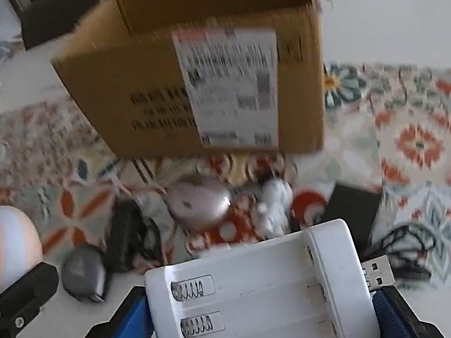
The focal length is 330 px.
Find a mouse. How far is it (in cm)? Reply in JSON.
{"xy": [198, 201], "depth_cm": 27.6}
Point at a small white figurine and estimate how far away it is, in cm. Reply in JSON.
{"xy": [277, 196], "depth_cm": 27.2}
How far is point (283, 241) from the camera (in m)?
0.12
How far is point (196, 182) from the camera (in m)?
0.29
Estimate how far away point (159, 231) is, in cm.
29.5
